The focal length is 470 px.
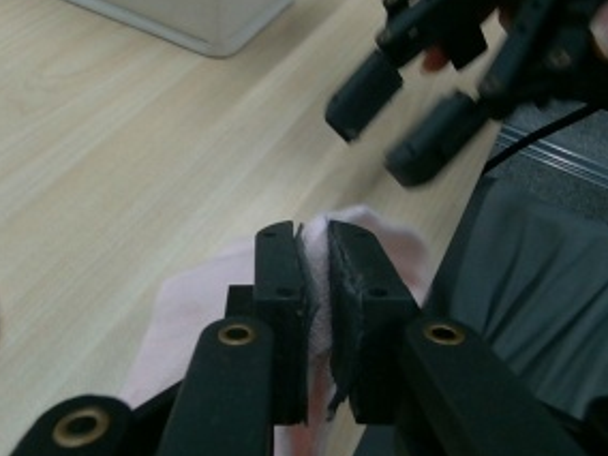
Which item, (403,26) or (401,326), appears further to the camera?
(403,26)

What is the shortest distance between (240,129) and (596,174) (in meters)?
1.148

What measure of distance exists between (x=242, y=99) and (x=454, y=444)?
10.34 inches

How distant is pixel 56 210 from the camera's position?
0.736ft

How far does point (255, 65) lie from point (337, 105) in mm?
113

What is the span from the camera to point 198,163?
25.4 cm

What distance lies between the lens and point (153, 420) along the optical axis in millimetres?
63

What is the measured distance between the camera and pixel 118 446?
0.173ft

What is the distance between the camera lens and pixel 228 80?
29.8 cm

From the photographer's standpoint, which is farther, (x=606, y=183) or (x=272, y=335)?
(x=606, y=183)

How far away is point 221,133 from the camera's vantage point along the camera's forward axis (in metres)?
0.270

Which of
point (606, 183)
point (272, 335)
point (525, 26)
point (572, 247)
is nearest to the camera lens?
point (272, 335)

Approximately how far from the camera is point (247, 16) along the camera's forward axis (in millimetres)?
306

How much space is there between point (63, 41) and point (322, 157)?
194mm

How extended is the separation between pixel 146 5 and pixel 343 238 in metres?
0.272

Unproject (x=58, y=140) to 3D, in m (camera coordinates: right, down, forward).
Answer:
(-0.137, -0.049, 0.251)

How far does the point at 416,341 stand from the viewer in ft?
0.230

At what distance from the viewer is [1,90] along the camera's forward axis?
0.268 metres

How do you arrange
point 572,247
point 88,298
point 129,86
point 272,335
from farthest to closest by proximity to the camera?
point 572,247 → point 129,86 → point 88,298 → point 272,335

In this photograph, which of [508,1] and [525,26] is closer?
[525,26]

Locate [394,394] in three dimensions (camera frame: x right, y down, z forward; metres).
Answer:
(0.015, 0.028, 0.079)

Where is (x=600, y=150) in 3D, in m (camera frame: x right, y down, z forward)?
(0.742, -0.193, 1.208)

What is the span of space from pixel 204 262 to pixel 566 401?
0.664 ft
